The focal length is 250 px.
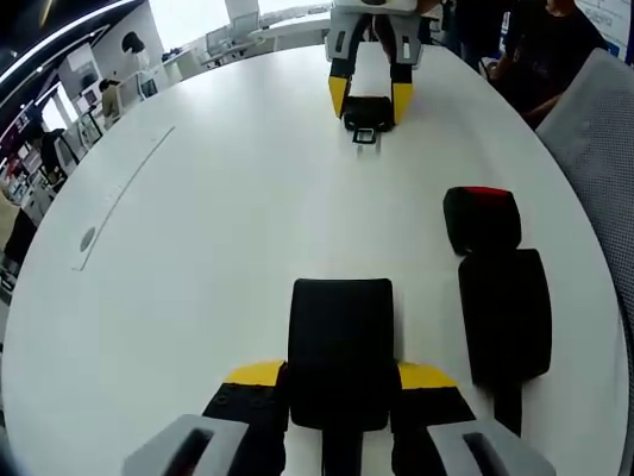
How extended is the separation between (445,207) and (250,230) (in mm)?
147

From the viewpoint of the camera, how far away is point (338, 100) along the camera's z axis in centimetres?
24.7

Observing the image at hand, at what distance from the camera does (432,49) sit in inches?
18.29

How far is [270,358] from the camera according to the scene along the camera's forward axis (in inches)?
5.42

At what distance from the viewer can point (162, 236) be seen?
0.695 ft

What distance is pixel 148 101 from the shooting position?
606 mm

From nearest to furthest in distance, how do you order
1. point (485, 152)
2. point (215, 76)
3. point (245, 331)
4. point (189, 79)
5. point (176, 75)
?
point (245, 331), point (485, 152), point (215, 76), point (189, 79), point (176, 75)

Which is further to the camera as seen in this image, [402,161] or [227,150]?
[227,150]

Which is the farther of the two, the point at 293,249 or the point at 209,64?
the point at 209,64

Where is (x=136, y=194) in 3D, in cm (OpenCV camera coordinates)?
(-23.9, -5.7, 26.7)

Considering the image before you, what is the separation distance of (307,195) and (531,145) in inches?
10.96

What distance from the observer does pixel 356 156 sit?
22.6 cm

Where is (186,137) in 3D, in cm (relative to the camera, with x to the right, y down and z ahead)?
(-20.0, -15.0, 32.3)

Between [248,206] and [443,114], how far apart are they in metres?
0.251

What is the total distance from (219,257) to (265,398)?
13.2cm

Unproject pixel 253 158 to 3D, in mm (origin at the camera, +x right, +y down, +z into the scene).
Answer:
(-67, -83, 250)

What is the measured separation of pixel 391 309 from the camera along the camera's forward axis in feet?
0.359

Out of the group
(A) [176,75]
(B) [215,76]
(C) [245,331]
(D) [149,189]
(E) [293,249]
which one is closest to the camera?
(C) [245,331]

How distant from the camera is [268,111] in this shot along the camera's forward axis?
315 millimetres

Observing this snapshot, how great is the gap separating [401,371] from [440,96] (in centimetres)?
35.3

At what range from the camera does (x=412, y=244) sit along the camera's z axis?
16.5 cm

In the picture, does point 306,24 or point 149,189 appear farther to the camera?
point 306,24

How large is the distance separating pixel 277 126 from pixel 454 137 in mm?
205
